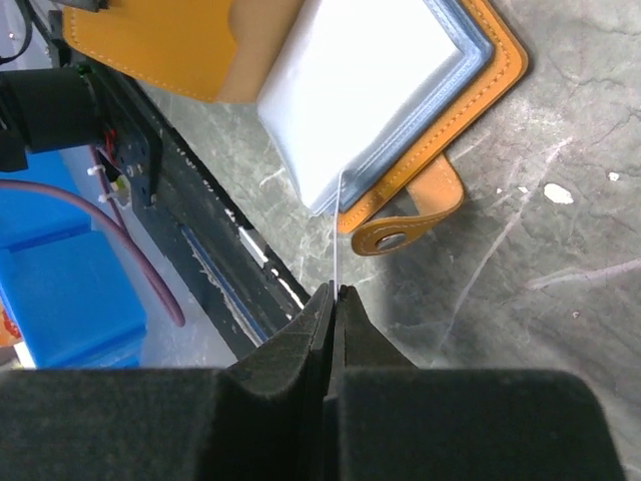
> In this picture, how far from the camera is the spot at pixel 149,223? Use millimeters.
around 399 mm
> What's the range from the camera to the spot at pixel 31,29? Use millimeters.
around 480 mm
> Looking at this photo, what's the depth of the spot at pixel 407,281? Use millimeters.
around 180 mm
